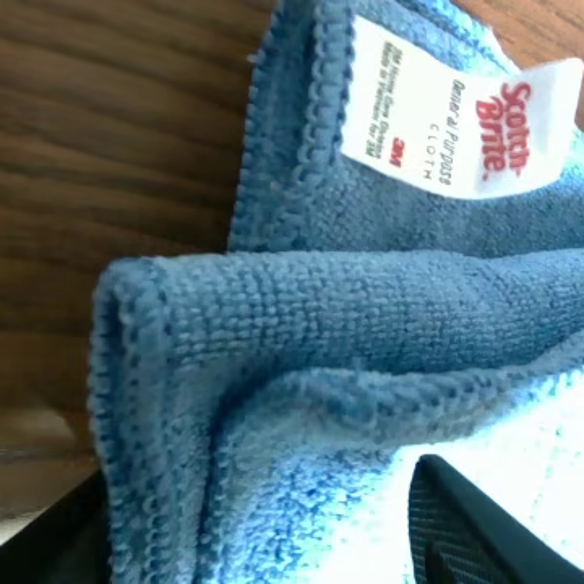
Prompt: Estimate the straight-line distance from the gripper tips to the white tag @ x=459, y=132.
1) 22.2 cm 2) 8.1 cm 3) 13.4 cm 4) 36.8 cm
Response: 2

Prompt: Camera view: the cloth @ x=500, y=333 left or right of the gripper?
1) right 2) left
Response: 1

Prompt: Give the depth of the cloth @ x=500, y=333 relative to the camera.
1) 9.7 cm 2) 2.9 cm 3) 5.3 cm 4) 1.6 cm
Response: 1

